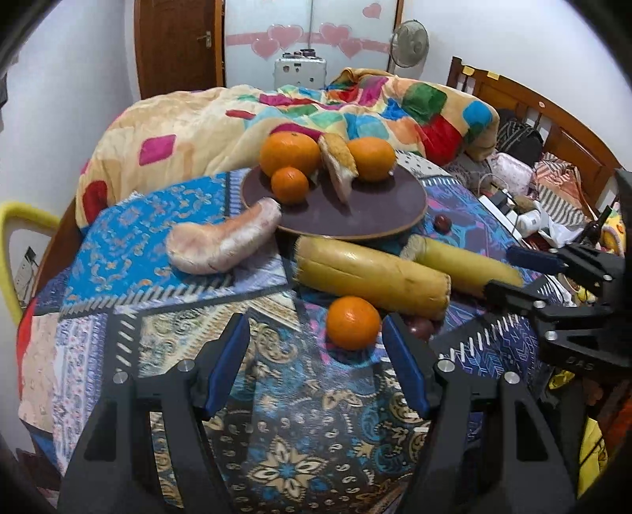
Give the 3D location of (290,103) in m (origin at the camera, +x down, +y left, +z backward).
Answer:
(-0.575, 0.100, -0.792)

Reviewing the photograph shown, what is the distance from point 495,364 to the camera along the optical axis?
0.417 ft

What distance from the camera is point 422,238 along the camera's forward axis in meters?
0.172

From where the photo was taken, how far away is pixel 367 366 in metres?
0.134

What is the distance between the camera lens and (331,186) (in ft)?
0.863

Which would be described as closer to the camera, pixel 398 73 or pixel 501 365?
pixel 501 365

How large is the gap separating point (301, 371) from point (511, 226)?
682mm

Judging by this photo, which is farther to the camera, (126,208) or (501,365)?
(126,208)

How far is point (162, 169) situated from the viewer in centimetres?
40.7

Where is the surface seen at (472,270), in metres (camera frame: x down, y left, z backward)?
(0.012, -0.117, -0.156)

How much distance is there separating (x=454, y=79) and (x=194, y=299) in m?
1.864

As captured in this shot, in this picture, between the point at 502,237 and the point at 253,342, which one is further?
the point at 502,237

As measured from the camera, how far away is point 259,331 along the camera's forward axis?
5.89 inches

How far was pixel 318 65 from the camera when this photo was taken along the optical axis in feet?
4.207

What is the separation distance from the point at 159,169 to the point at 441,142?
69.5 centimetres

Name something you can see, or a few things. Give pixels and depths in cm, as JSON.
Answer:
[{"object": "patterned cloth", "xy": [166, 221], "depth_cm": 22.6}, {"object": "colourful blanket", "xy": [245, 115], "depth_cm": 53.8}, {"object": "loose orange", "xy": [353, 322], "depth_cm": 13.0}, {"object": "pinkish curved fruit", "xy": [221, 246], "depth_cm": 16.4}, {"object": "round dark plate", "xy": [379, 213], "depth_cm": 23.0}, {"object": "small dark red fruit", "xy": [420, 327], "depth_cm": 13.8}]

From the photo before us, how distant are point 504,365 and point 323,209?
21.2cm

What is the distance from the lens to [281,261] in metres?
0.191
